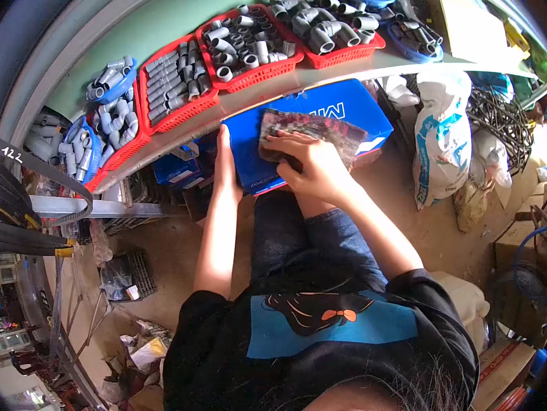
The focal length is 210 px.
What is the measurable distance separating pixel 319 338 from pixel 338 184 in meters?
0.194

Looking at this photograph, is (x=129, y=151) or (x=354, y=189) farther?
(x=129, y=151)

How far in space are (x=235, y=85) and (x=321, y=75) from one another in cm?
21.5

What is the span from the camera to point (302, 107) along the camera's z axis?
1.150ft

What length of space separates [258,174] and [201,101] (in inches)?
8.88

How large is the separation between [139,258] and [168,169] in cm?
76.5

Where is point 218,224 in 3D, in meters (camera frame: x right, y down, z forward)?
(-0.093, 0.032, 0.348)

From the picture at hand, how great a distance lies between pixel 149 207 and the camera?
2.067 feet

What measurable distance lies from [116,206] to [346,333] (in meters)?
0.617

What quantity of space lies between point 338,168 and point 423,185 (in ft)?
2.837

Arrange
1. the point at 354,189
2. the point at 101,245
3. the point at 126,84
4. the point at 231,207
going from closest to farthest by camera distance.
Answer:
the point at 354,189 → the point at 231,207 → the point at 126,84 → the point at 101,245

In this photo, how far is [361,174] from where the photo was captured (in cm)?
105.4

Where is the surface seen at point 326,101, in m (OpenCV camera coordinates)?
(0.099, -0.191, 0.347)

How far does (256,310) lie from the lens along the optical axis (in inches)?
10.71

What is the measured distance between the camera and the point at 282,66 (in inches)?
15.18

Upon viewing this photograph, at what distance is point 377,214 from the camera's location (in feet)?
0.953

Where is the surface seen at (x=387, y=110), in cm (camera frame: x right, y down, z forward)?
(56.7, -46.4, 85.2)

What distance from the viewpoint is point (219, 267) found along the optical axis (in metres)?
0.365

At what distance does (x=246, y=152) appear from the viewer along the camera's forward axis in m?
0.346

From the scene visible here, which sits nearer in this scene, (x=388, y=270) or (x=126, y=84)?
(x=388, y=270)

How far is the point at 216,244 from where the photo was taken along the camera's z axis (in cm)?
35.5

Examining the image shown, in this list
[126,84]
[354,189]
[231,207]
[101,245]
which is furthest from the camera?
[101,245]

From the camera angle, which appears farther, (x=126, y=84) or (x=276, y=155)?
(x=126, y=84)
